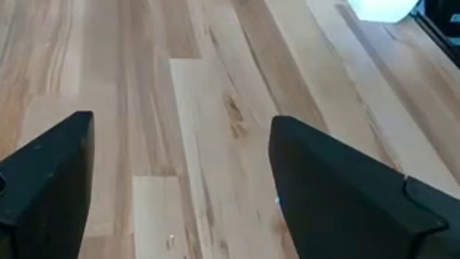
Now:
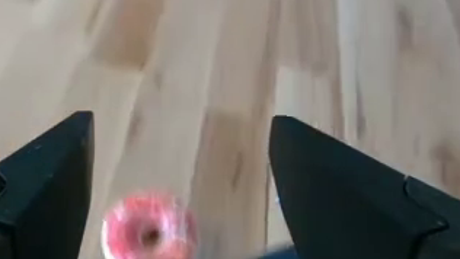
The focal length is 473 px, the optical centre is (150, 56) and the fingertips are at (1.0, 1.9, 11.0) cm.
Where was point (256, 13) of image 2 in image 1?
[107, 129]
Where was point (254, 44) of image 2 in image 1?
[108, 160]
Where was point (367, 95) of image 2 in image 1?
[212, 185]
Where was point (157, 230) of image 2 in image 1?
out of view
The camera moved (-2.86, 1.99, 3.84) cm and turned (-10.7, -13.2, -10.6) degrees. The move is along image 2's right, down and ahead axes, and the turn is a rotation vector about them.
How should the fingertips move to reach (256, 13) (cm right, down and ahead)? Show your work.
Match in image 1: (107, 129)
Lens distortion: small
With the camera's turn undone = (107, 129) rotated by (10.7, 13.2, 10.6) degrees = (212, 41)
Parallax in x = 212 − 256 = -44 px
Pixels from centre = 212 − 150 = 62 px
Depth = (focal length × move right − pixels from centre × move ahead) ÷ parallax = (473 × (-2.86) − 62 × 3.84) ÷ (-44) = (-1352.78 − 238.08) ÷ (-44) = -1590.86 ÷ (-44) = 36.2 cm
Right of the camera = (x − centre x) × depth ÷ focal length = (256 − 150) × 36.2 ÷ 473 = 8.1 cm
Down from the camera = (y − centre y) × depth ÷ focal length = (13 − 56) × 36.2 ÷ 473 = -3.3 cm
Offset = (right, down, depth) − fingertips = (8.1, -3.3, 36.2) − (1.0, 1.9, 11.0) = (7.1, -5.2, 25.2) cm
Between the fingers? no
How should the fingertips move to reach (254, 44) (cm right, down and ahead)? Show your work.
Match in image 1: (108, 160)
Lens distortion: small
With the camera's turn undone = (108, 160) rotated by (10.7, 13.2, 10.6) degrees = (207, 71)
Parallax in x = 207 − 254 = -47 px
Pixels from centre = 207 − 150 = 57 px
Depth = (focal length × move right − pixels from centre × move ahead) ÷ parallax = (473 × (-2.86) − 57 × 3.84) ÷ (-47) = (-1352.78 − 218.88) ÷ (-47) = -1571.66 ÷ (-47) = 33.4 cm
Right of the camera = (x − centre x) × depth ÷ focal length = (254 − 150) × 33.4 ÷ 473 = 7.3 cm
Down from the camera = (y − centre y) × depth ÷ focal length = (44 − 56) × 33.4 ÷ 473 = -0.8 cm
Offset = (right, down, depth) − fingertips = (7.3, -0.8, 33.4) − (1.0, 1.9, 11.0) = (6.3, -2.7, 22.4) cm
Between the fingers? no
